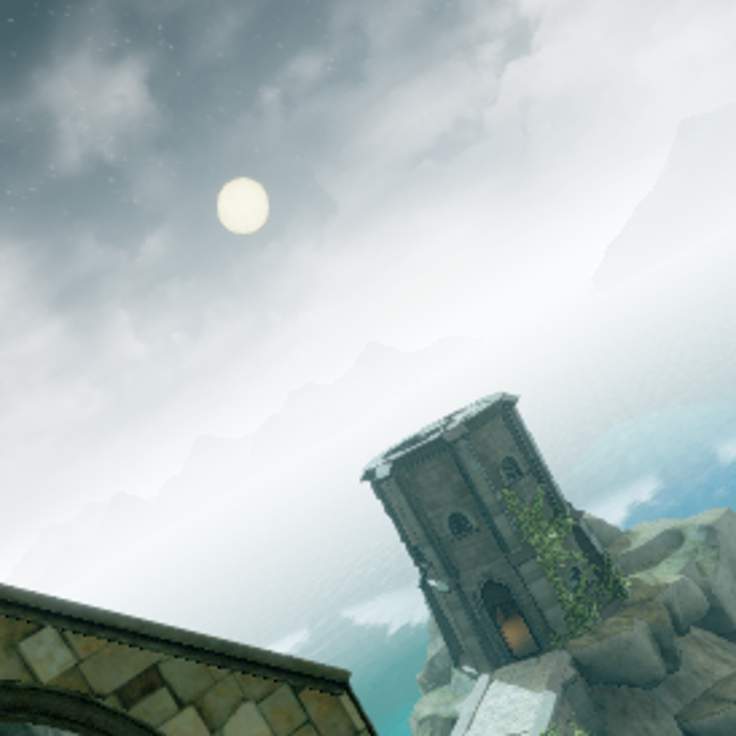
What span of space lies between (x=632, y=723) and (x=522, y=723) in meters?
5.54

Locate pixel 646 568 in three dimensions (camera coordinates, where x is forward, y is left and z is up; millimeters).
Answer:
(39490, -12311, -9385)

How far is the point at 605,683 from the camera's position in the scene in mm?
32611

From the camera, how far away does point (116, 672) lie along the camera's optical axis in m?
9.11

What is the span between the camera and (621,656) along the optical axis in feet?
106

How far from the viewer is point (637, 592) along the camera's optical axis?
35954 millimetres

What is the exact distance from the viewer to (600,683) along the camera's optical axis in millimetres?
33267

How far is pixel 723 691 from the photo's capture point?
32364 millimetres

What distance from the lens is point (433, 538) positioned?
35675mm

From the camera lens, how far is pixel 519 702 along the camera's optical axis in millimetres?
31069

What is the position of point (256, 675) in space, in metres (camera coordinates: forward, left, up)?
(9.83, 1.36, -3.76)

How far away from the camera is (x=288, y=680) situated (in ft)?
32.8

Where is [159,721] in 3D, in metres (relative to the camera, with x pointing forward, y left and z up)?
(9.17, 2.41, -4.11)
